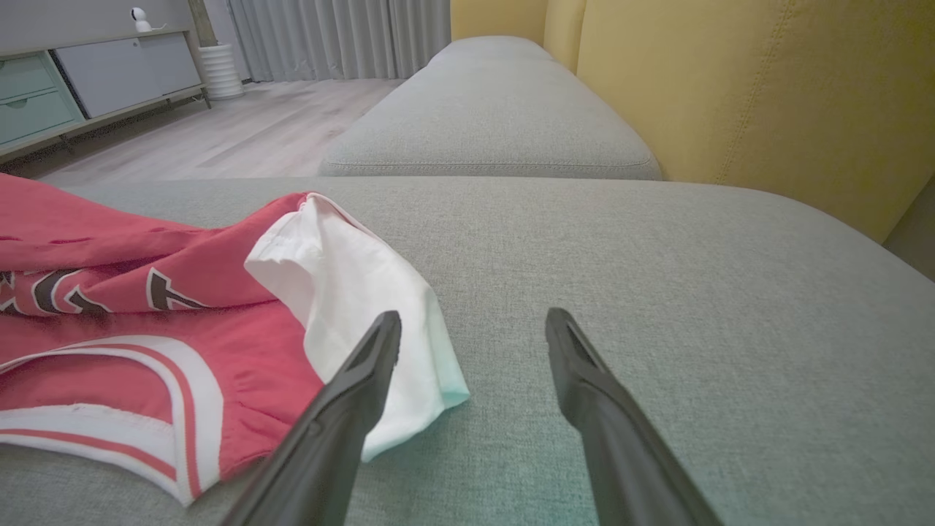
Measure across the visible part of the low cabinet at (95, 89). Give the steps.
Physical size ≈ 37.3 cm
Endpoints: (83, 42), (103, 121)
Size in the image = √((103 - 83)² + (121 - 42)²) = 81 px
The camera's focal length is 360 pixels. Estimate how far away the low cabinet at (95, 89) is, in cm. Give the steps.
Distance = focal length · physical size / size in the image = 360 · 37.3 / 81 = 165.8 cm
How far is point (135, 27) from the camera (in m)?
2.173
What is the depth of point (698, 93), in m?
0.493
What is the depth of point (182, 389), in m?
0.157
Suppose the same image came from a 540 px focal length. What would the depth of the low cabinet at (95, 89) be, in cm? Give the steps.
Distance = focal length · physical size / size in the image = 540 · 37.3 / 81 = 248.7 cm
